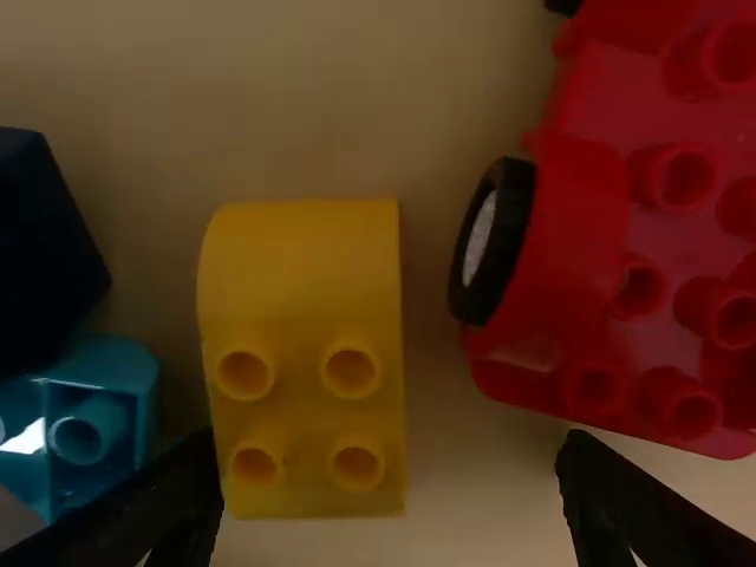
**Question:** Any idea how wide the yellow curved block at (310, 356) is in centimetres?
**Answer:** 3.1 cm

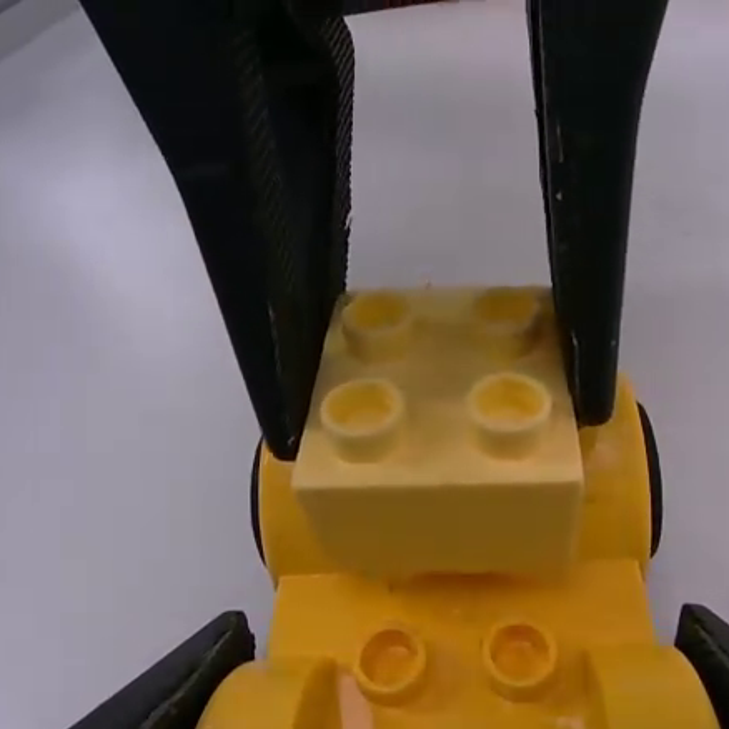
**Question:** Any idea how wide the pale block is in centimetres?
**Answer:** 3.3 cm

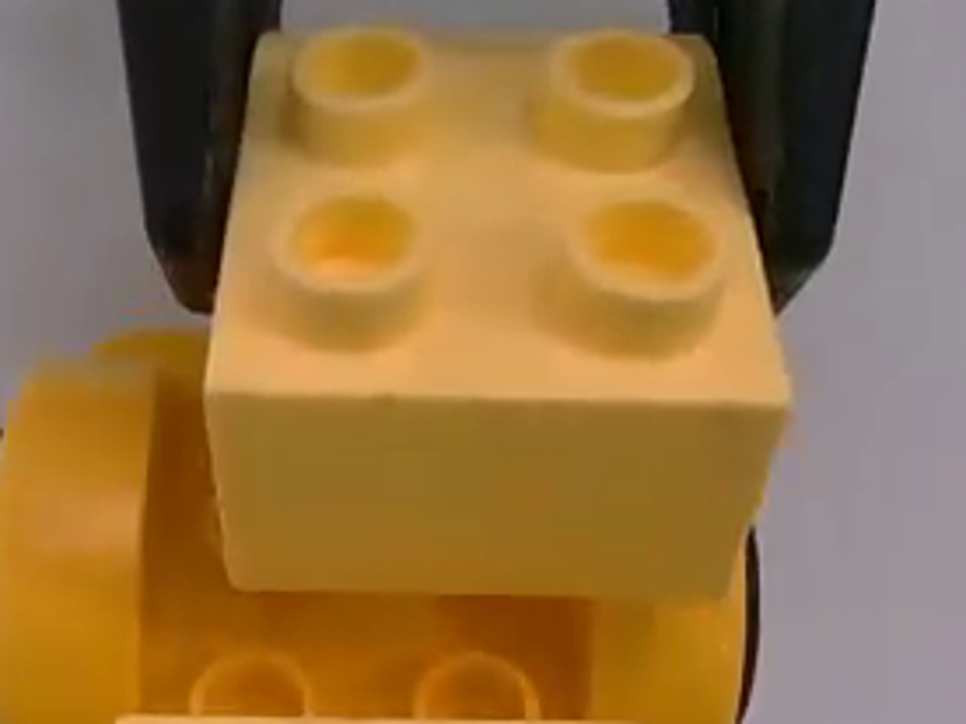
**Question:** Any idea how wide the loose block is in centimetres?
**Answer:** 3.3 cm

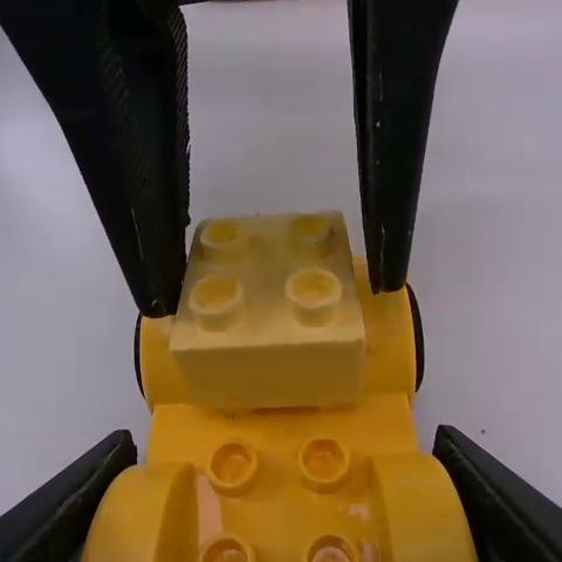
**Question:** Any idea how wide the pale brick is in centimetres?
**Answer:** 3.2 cm

